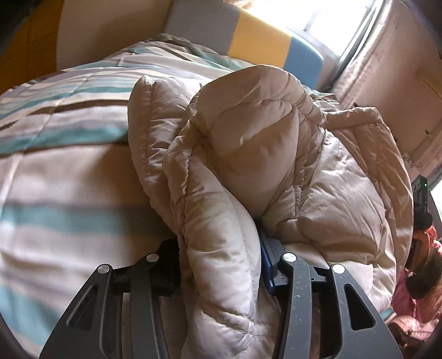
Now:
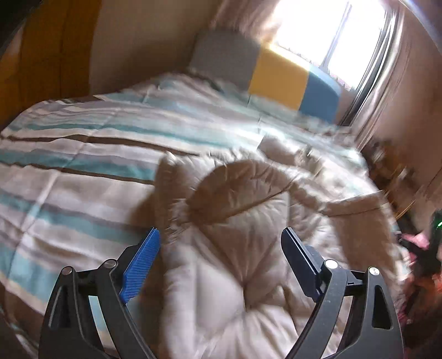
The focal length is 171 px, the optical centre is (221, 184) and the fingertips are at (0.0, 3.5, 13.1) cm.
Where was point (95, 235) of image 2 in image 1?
[68, 228]
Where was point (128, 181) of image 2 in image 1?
[106, 146]
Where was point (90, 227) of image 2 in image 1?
[61, 220]
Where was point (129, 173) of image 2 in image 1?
[106, 136]
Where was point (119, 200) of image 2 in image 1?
[96, 172]
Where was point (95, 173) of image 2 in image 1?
[63, 145]
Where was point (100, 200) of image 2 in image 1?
[71, 179]
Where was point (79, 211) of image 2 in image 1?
[46, 199]
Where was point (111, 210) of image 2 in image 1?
[87, 190]
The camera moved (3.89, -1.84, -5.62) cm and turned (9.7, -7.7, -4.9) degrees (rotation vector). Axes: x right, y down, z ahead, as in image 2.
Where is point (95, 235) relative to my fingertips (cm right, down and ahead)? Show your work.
In image 1: (68, 228)
Lens distortion: too large to triangulate
Estimated depth: about 15.5 cm
Right of the camera: about -14.9 cm
Down from the camera: about 6.1 cm
Offset = (right, down, depth) - fingertips = (-14.9, 6.1, 15.5) - (0.0, 3.5, 13.1) = (-14.9, 2.6, 2.4) cm
Between the fingers? no
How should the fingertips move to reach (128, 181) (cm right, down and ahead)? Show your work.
In image 1: (106, 146)
Lens distortion: too large to triangulate
Estimated depth: about 22.8 cm
Right of the camera: about -13.9 cm
Down from the camera: about -0.3 cm
Offset = (right, down, depth) - fingertips = (-13.9, -0.3, 22.8) - (0.0, 3.5, 13.1) = (-13.9, -3.8, 9.7) cm
Between the fingers? no
